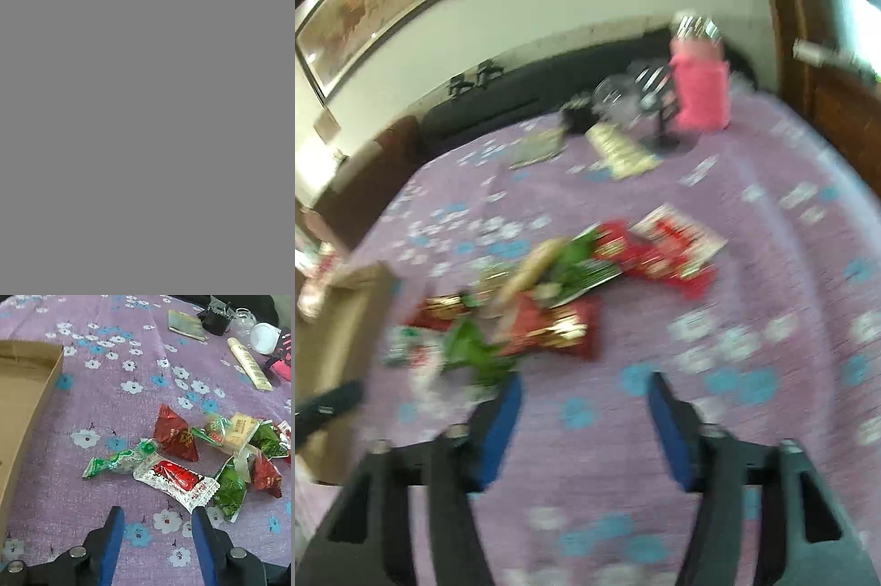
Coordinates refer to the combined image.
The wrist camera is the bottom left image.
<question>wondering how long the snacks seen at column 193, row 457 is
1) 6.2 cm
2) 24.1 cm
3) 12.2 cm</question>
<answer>1)</answer>
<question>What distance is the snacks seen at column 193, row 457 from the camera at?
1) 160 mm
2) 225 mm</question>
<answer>2)</answer>
